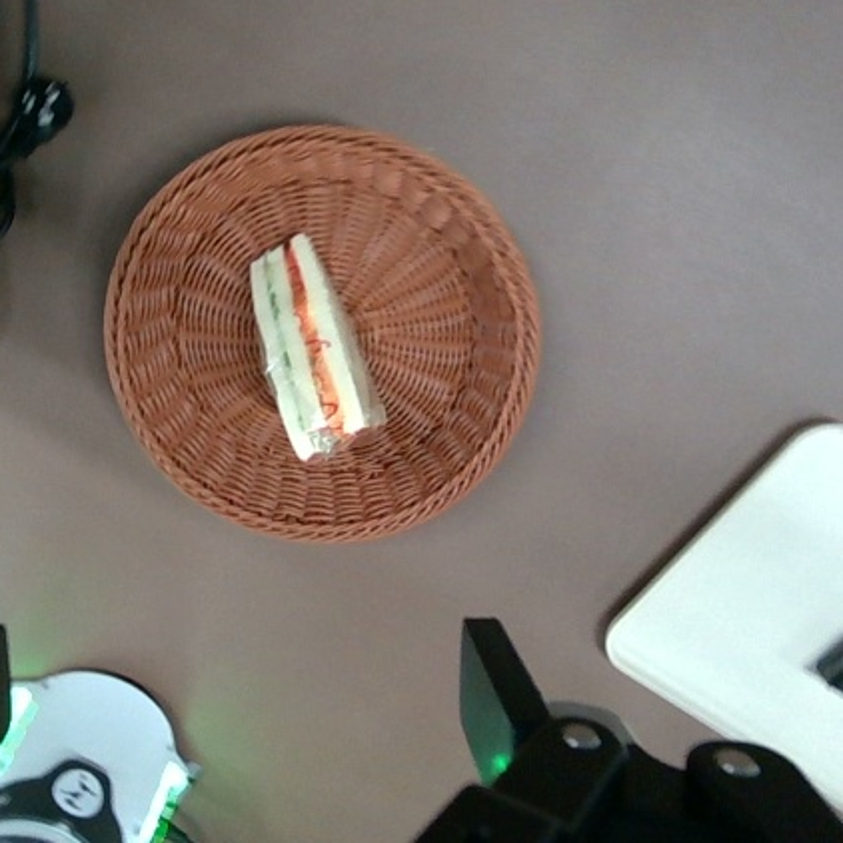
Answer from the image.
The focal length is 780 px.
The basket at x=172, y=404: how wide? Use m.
0.294 meters

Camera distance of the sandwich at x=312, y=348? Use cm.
48.8 centimeters

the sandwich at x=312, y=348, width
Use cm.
5.9 centimeters

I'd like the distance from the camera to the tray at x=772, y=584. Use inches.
24.4 inches

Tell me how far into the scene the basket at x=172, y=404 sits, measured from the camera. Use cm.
57.5 centimeters

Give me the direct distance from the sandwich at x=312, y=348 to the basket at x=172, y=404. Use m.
0.142 meters

